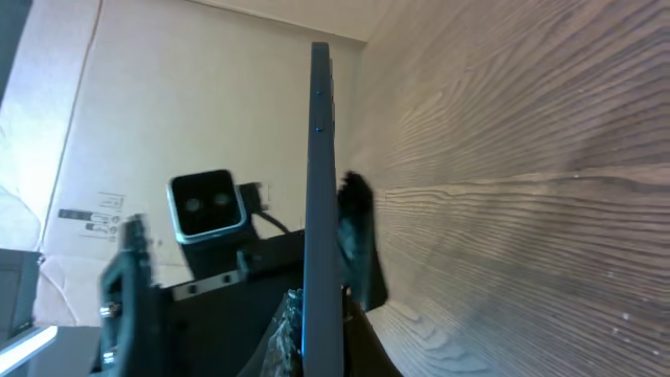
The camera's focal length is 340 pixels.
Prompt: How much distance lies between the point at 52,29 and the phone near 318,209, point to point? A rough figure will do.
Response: approximately 41 inches

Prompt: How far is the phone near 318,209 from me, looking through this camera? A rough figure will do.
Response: approximately 3 inches

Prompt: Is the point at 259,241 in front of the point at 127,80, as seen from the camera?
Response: yes

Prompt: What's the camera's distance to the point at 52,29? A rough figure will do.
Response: approximately 31 inches

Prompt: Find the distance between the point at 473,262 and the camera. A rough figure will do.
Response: approximately 13 inches

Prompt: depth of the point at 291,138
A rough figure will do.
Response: approximately 35 inches

